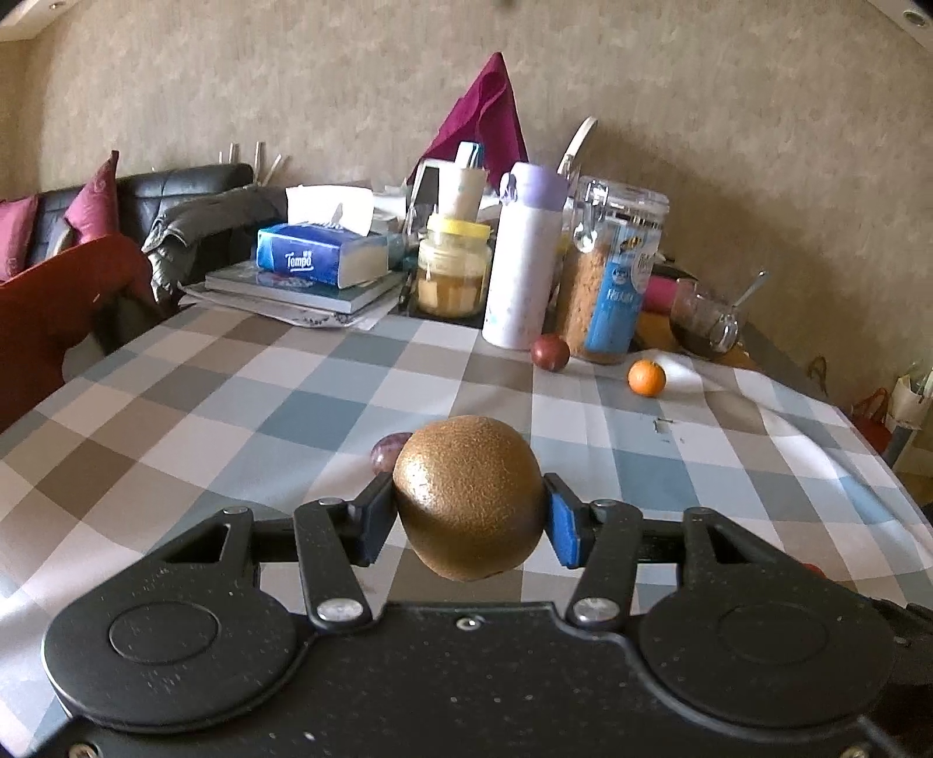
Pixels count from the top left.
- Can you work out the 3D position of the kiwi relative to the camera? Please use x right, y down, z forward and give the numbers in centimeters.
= (0.0, 3.5, 12.1)
